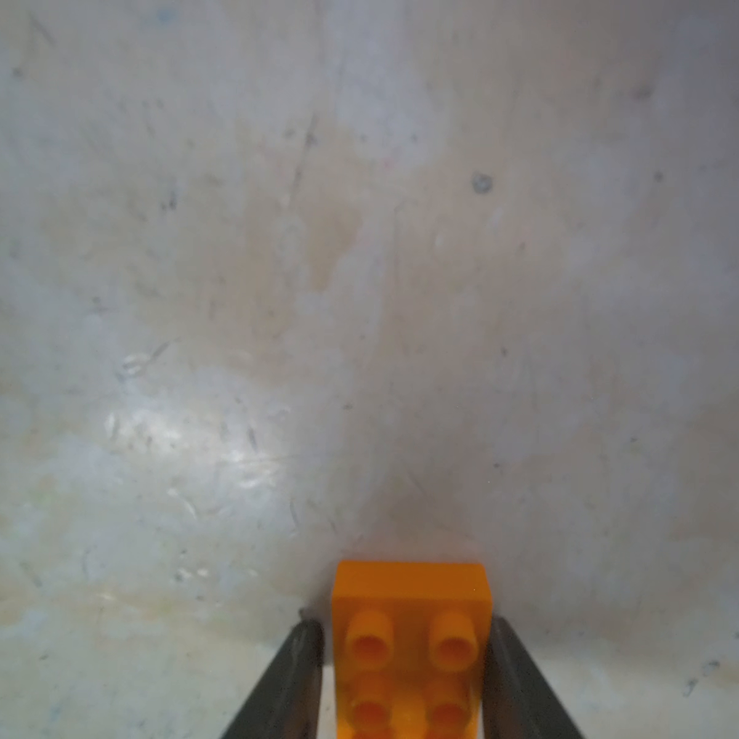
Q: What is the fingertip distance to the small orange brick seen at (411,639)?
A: 1.6 centimeters.
